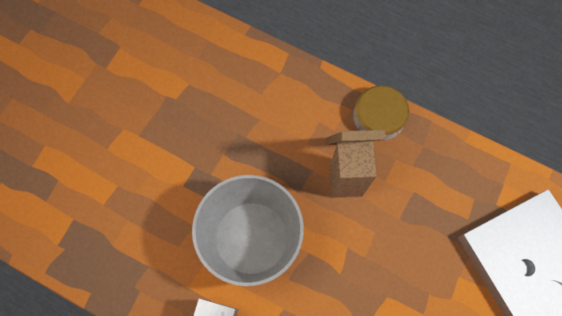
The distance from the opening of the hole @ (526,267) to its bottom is 1.6 centimeters.
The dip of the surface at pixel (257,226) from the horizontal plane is 0°.
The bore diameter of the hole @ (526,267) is 2.6 centimeters.
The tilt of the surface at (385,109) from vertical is 90°.
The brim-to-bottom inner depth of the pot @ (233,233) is 8.8 centimeters.
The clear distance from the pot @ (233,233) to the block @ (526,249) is 24.4 centimeters.
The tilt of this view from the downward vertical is 17°.
